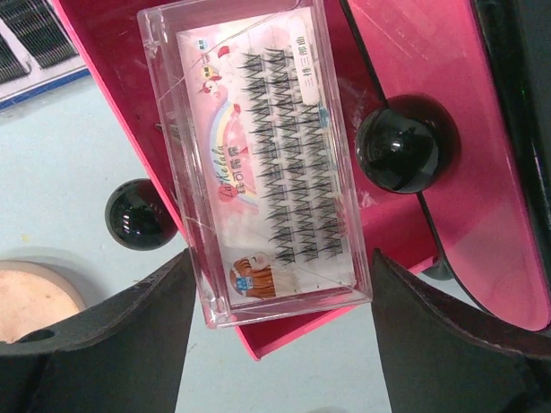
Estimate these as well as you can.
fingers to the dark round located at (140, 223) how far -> Close to 2.3 in.
